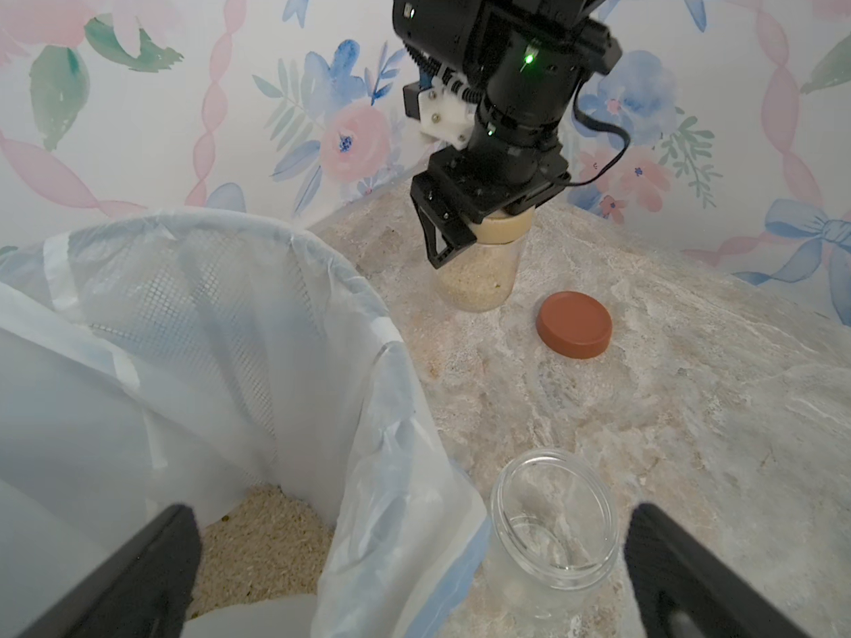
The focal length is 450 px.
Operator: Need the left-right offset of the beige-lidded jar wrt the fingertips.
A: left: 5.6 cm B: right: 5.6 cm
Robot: B
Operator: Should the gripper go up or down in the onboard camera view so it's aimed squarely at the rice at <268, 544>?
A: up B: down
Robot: B
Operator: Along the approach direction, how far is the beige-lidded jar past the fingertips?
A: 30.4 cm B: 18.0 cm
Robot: A
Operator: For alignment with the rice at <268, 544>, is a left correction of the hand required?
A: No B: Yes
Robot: B
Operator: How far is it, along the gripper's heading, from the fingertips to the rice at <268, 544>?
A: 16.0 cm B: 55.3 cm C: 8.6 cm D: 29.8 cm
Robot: A
